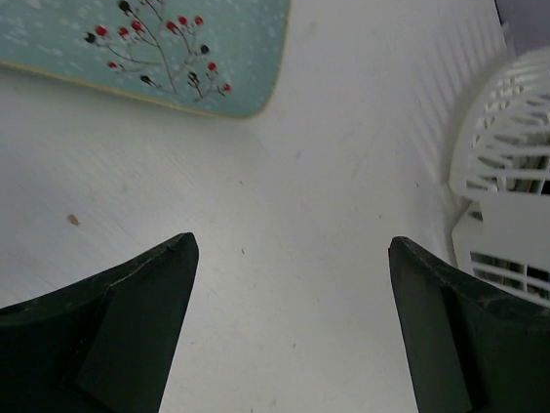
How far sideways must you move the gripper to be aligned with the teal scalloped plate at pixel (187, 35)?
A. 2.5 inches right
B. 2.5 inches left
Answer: B
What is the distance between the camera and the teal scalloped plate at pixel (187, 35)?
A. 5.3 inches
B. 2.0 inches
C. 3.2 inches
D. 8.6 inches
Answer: D
